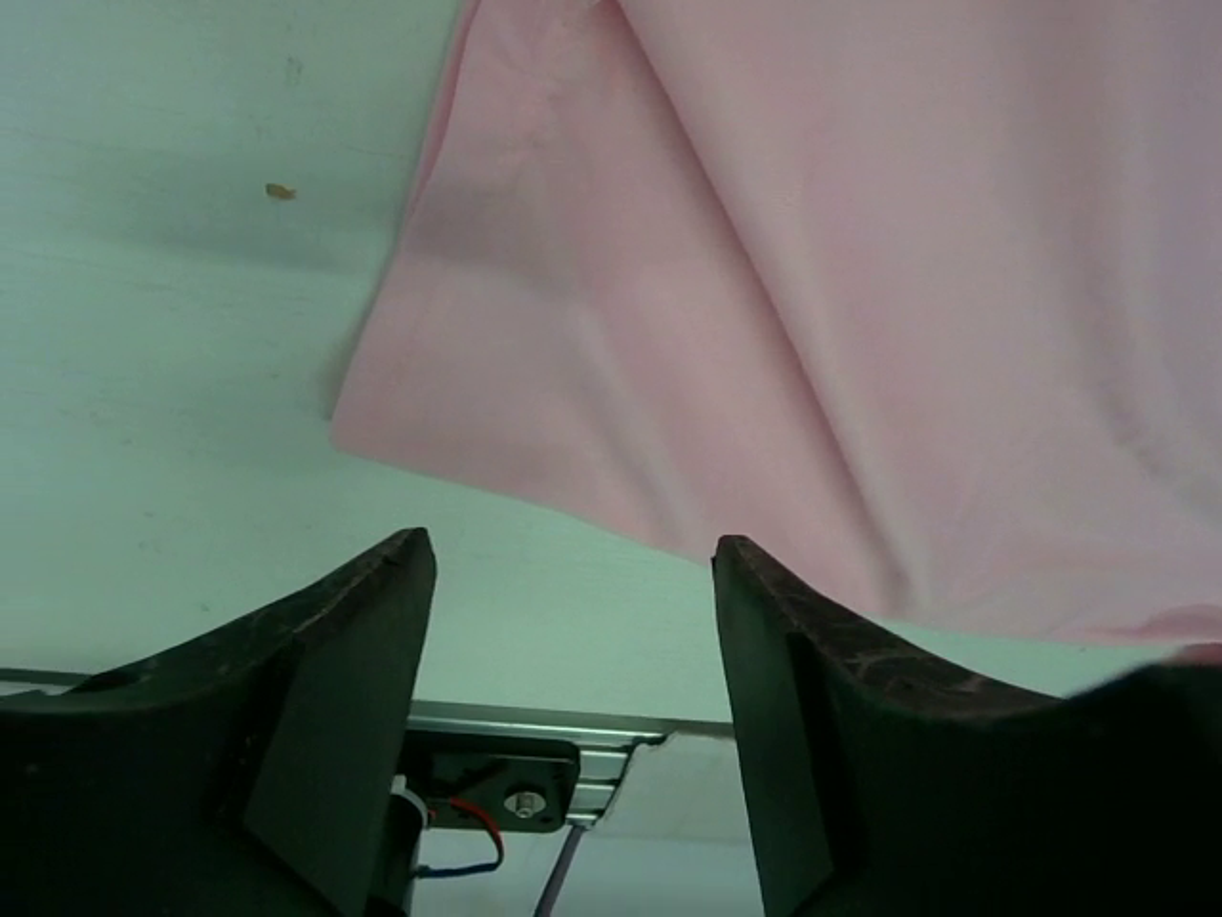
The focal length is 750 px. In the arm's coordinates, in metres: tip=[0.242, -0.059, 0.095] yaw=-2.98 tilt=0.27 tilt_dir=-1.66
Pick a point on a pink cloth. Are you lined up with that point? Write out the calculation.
Pink cloth: at (837, 281)
Where the gripper would land: (560, 357)
Gap right in the image ≈ 0.077 m
Gap up in the image ≈ 0.022 m
Image right, in the arm's axes = (cos(yaw), sin(yaw)) = (cos(-2.98), sin(-2.98)) = (-0.987, -0.161)
Image up, in the arm's axes = (-sin(yaw), cos(yaw)) = (0.161, -0.987)
Move = gap right · image right + gap up · image up = 0.077 · (-0.987, -0.161) + 0.022 · (0.161, -0.987) = (-0.072, -0.034) m
Goal = tip + move = (0.242, -0.059) + (-0.072, -0.034) = (0.170, -0.093) m
Distance to move = √((-0.072)² + (-0.034)²) = 0.080 m
Lined up (within 0.02 m)? 0.080 ≥ 0.02, so no
